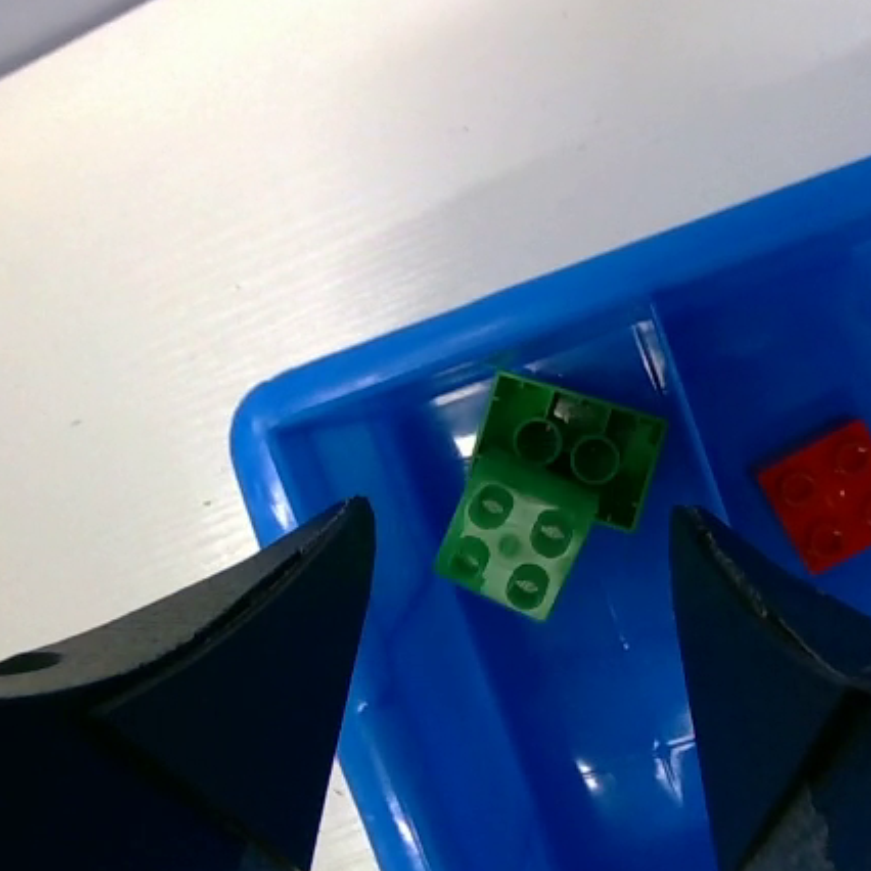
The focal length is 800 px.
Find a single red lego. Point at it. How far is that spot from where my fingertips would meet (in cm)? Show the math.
Where the fingertips would meet: pixel (519, 515), depth ≈ 14.9 cm
Single red lego: pixel (833, 493), depth ≈ 21.2 cm
Forward = object depth - fingertip depth = 21.2 - 14.9 = 6.3 cm
Right of the fingertips ≈ 8.1 cm
Down from the fingertips ≈ 0.2 cm
Total distance = √(forward² + right² + down²) = √(6.3² + 8.1² + 0.2²) = 10.3 cm
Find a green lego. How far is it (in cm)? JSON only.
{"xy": [534, 508], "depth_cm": 20.9}
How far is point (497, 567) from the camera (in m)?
0.209
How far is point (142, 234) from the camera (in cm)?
25.0
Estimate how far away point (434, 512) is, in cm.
24.0
